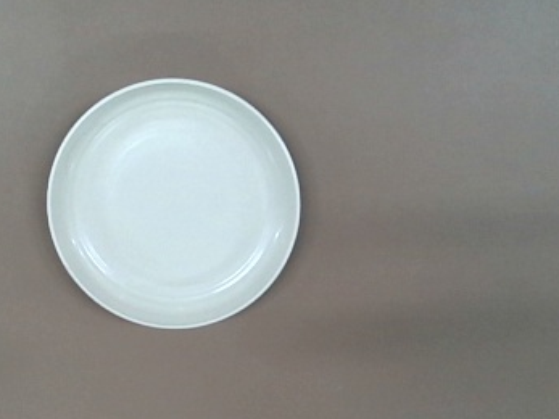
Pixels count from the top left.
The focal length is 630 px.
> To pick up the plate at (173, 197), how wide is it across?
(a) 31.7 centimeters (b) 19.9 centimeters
(b)
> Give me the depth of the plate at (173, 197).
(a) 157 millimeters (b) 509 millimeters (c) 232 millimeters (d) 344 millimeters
(b)
